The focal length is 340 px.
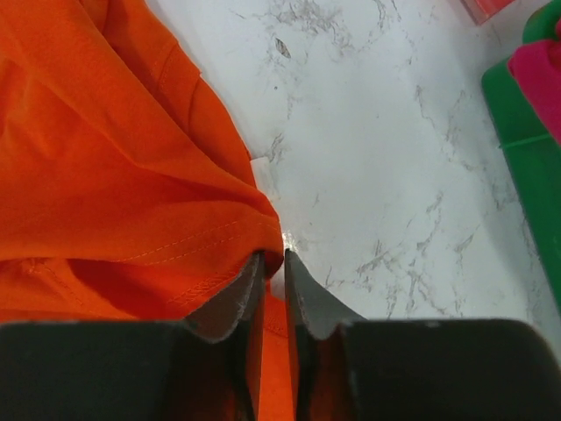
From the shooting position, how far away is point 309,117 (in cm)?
21.1

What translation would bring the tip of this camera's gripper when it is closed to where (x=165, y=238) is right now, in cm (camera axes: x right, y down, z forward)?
(-5.2, -0.8, 1.4)

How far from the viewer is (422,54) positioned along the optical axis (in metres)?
0.22

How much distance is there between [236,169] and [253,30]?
0.291 ft

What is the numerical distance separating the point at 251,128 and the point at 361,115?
0.07 metres

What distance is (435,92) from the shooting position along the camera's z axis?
0.727 ft

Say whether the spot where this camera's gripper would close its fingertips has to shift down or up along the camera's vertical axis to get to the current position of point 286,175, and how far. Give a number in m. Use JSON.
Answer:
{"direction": "up", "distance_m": 0.042}

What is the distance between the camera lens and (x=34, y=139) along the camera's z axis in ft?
0.54

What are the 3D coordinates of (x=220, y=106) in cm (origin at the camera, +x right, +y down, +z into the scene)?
(-3.3, -5.9, 19.2)

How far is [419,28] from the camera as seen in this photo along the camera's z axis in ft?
0.72

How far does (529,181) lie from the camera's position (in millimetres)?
213

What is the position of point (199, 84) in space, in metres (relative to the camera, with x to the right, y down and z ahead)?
(-0.044, -0.070, 0.189)

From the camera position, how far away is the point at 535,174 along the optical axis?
20.7cm

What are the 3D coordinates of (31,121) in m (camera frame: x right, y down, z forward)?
(-0.119, -0.043, 0.163)

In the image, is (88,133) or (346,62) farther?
(346,62)

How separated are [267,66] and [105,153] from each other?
0.11m

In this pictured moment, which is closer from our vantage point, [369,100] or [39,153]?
[39,153]

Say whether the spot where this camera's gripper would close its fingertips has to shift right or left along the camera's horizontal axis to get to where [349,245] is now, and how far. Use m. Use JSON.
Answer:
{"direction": "right", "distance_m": 0.046}

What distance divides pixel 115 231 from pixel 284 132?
0.360 feet

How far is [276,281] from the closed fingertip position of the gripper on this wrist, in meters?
0.05

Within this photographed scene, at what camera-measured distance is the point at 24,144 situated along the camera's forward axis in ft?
0.54

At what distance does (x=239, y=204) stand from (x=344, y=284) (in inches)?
3.47

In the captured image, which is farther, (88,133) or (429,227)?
(429,227)

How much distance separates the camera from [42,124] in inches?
6.44

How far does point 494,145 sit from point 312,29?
0.14 meters
